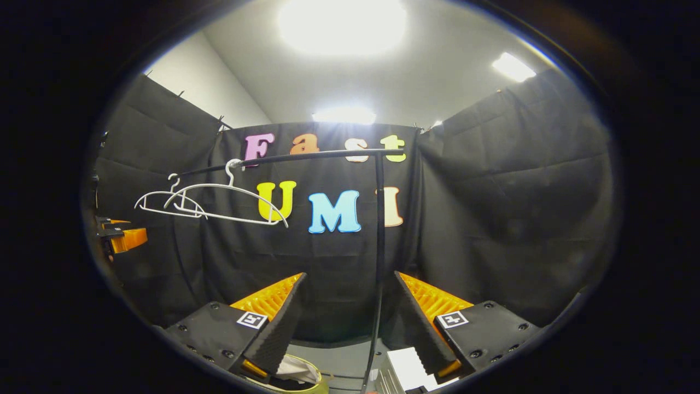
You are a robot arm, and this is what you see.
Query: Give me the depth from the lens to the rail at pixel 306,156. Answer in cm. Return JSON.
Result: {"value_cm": 40.6}
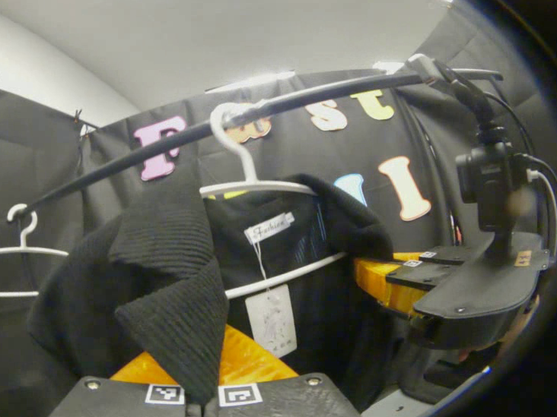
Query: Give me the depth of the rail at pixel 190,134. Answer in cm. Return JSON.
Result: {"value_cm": 24.7}
